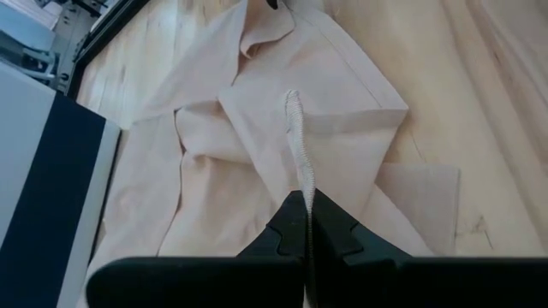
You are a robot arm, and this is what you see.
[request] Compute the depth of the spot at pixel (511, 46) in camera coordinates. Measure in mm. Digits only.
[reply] 157
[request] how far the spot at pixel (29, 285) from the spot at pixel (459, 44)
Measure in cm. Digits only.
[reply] 43.8
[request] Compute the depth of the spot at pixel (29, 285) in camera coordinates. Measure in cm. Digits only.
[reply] 28.4
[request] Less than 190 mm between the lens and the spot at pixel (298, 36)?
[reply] no
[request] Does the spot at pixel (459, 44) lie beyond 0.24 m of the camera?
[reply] no
